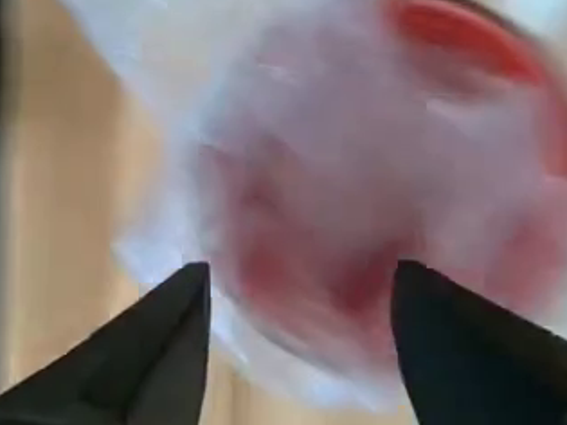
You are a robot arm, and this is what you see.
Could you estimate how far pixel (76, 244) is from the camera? The depth is 249 mm.
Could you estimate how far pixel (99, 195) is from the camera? The depth is 247 mm.
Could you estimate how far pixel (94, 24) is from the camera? The depth is 239 mm.
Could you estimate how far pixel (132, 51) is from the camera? The depth is 240 mm.
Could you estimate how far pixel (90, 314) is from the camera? The depth is 252 mm.
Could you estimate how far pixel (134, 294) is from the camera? The depth is 250 mm.
